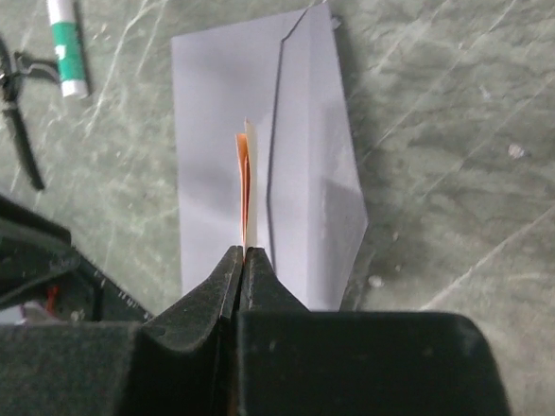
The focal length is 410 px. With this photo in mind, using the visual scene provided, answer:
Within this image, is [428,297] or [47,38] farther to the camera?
[47,38]

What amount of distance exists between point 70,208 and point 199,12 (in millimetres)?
237

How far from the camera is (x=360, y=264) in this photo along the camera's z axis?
0.769ft

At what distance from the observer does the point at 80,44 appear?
34.6 cm

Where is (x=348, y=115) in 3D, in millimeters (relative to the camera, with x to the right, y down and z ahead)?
(38, -50, 225)

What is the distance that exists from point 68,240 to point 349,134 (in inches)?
6.80

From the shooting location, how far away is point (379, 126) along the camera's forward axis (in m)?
0.217

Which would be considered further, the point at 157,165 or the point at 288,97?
the point at 157,165

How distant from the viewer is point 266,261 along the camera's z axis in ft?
0.419

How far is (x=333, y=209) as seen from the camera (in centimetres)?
23.6

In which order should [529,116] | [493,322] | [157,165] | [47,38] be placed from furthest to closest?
[47,38] > [157,165] > [493,322] > [529,116]

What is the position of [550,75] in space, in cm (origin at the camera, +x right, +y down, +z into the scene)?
(11.4, -5.6, 17.3)

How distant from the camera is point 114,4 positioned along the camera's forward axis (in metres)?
0.314

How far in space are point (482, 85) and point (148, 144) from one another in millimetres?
234

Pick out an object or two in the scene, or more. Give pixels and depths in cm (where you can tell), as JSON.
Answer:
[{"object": "tan letter", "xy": [245, 182]}, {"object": "green label", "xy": [66, 46], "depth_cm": 33.3}, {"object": "envelope", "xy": [224, 122], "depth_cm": 27.0}]

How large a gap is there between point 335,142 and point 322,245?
0.060 m

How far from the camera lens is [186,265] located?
0.312 meters

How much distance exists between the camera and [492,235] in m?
0.195
